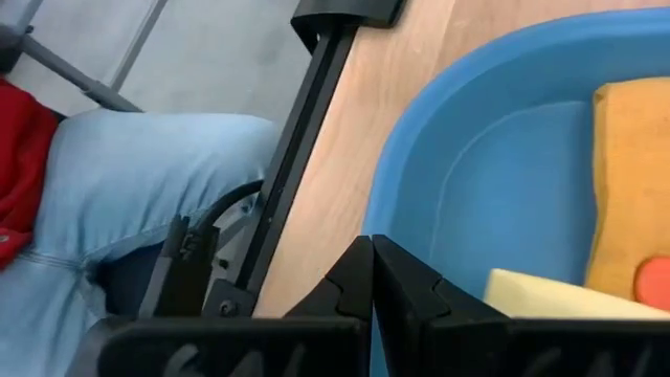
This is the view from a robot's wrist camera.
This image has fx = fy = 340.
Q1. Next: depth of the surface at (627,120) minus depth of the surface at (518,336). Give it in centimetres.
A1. 6.9

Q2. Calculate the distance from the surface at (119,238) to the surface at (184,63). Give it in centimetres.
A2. 122.4

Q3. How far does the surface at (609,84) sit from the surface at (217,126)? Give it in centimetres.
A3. 47.0

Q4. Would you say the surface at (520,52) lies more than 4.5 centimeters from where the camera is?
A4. Yep

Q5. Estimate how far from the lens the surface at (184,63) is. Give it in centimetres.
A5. 149.6

